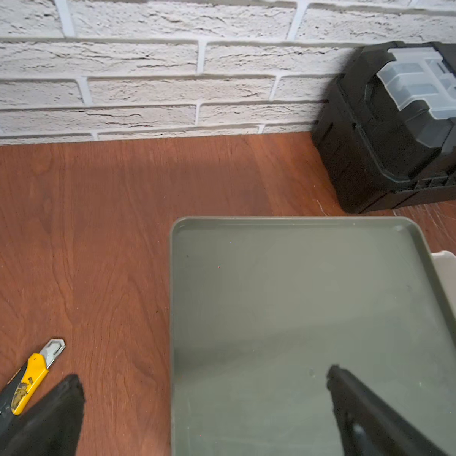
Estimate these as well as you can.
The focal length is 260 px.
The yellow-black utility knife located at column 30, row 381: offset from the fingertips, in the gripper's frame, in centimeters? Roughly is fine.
21 cm to the left, 19 cm down and 13 cm forward.
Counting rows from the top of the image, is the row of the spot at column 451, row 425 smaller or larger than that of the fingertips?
Larger.
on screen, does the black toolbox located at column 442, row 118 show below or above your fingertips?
Above.
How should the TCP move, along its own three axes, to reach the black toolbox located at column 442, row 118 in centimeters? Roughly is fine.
30 cm to the right, 6 cm up and 30 cm forward.
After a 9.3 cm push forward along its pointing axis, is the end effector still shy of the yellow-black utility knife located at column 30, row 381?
Yes.
